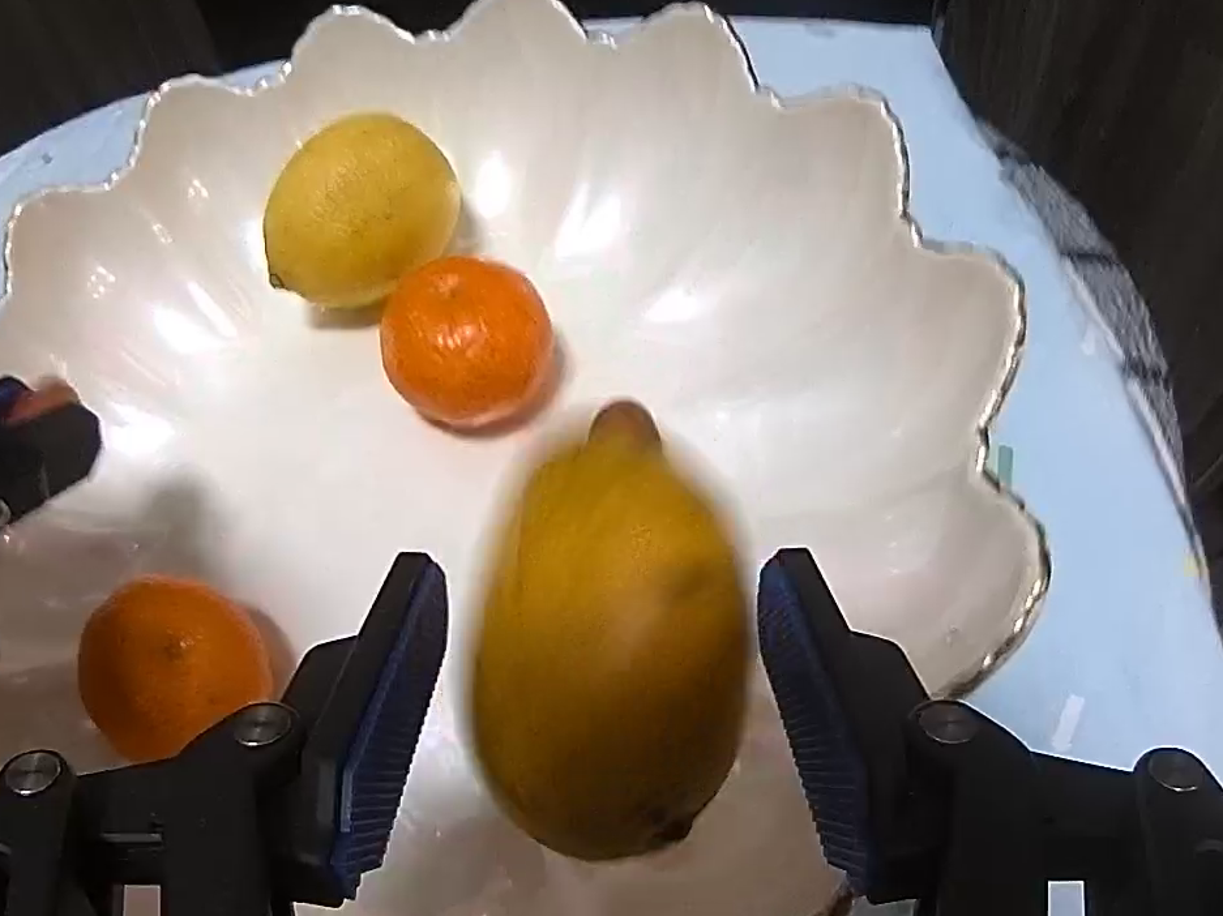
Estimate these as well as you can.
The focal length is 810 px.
Test: the mandarin width greater than 2.2 centimetres?
Answer:
yep
Could you tell me how far apart the mandarin at (465, 341) and the white scalloped plate at (782, 240) really are? Answer in centimetres.
Answer:
Around 8.5 centimetres, point to point.
Is the yellow mango farther from the camera than the lemon, or is it the other way around?
Answer:
The farther one is the lemon.
In this picture, how far from the camera is the white scalloped plate? Answer in centimetres.
Answer:
About 20.4 centimetres.
